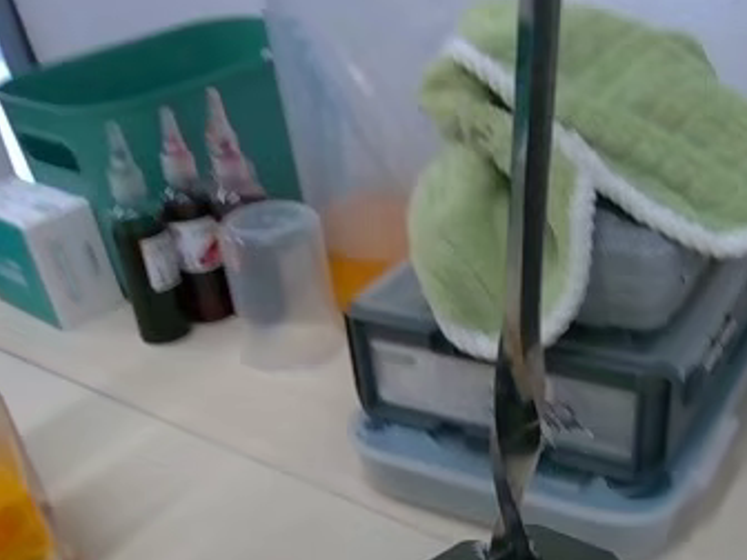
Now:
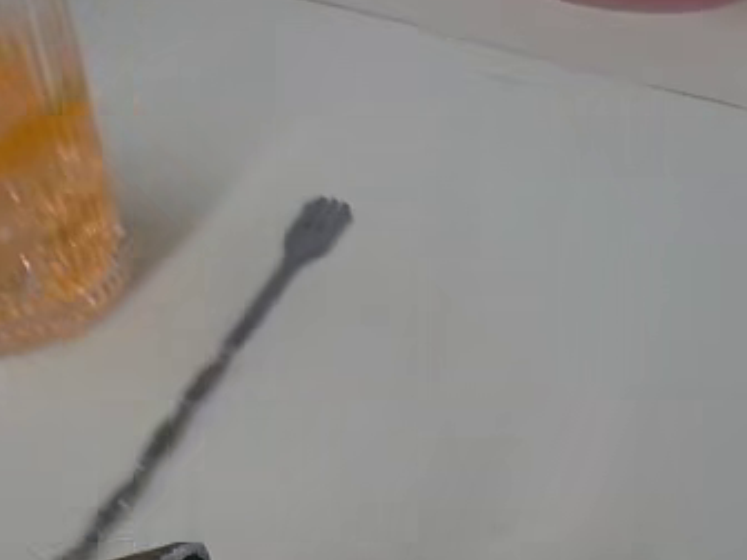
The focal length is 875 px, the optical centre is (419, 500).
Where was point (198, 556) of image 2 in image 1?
on the gripper
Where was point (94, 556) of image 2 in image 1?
out of view
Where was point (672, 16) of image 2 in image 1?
out of view
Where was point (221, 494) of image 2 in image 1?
out of view
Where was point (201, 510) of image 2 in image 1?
out of view
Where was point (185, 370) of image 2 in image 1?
out of view
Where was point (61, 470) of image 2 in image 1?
out of view
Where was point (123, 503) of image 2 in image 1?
out of view
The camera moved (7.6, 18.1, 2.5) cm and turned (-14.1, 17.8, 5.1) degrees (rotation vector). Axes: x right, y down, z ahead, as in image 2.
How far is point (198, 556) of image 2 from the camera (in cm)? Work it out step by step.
Match in image 1: it moves with the camera, so can't triangulate
Depth ~ 10.2 cm
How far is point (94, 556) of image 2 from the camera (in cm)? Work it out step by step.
Match in image 1: out of view, so can't triangulate
Depth ~ 19.6 cm
